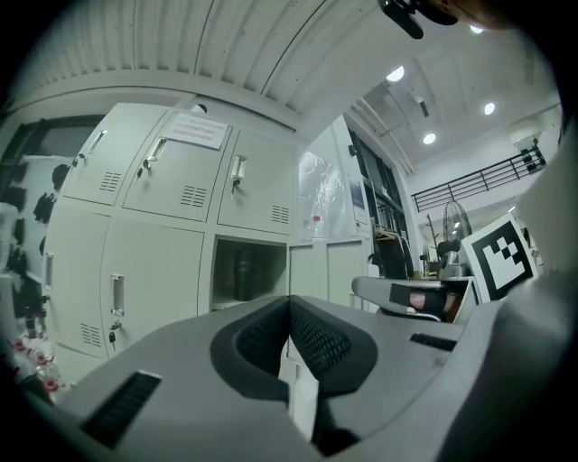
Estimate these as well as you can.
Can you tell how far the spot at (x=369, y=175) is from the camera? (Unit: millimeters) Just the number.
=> 3245
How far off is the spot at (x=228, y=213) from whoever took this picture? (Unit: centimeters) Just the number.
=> 40.6
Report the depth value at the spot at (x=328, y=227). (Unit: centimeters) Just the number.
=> 74.5
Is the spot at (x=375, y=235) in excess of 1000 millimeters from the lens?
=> yes
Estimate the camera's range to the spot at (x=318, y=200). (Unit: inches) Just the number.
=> 29.6
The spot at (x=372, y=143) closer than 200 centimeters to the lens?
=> no
